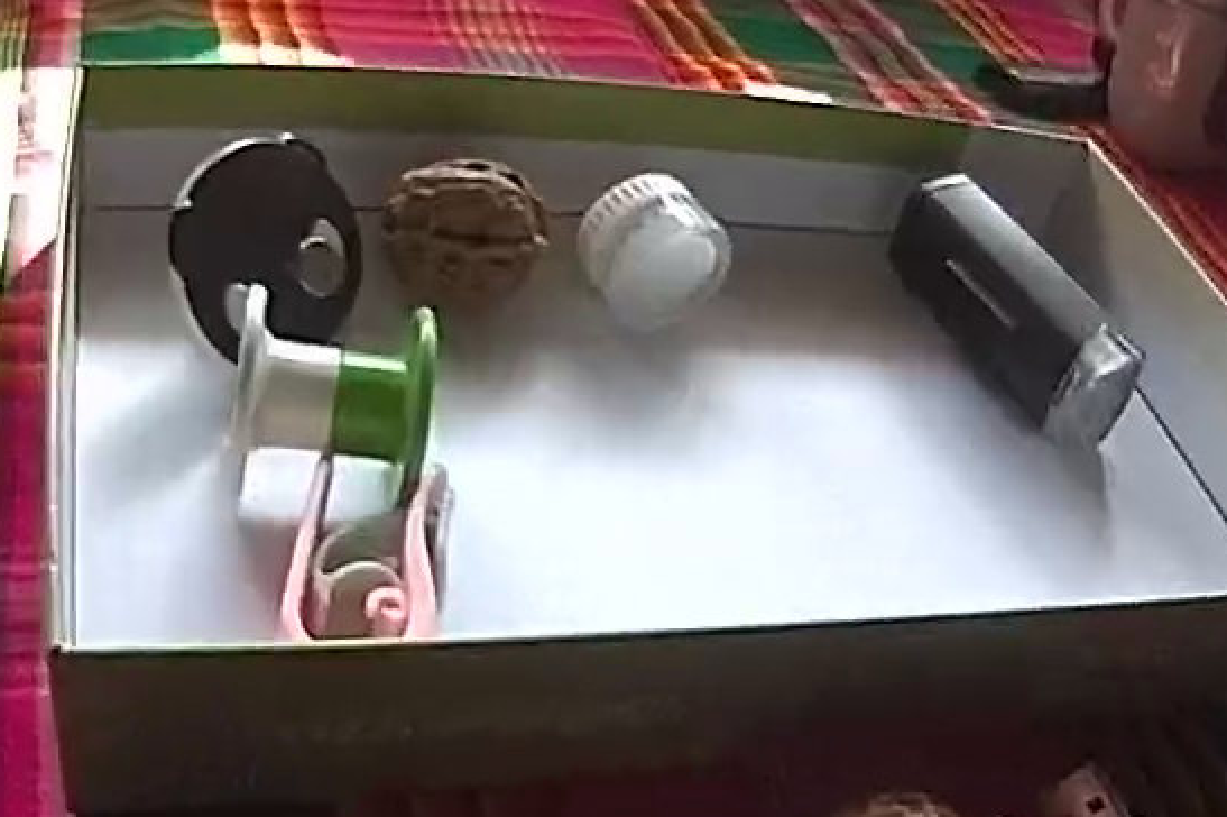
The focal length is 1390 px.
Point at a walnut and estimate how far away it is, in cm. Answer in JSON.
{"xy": [469, 232], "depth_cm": 25.8}
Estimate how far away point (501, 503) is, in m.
0.239
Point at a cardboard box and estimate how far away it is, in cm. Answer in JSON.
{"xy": [730, 526], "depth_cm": 24.6}
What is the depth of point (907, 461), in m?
0.270
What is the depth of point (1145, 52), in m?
0.388
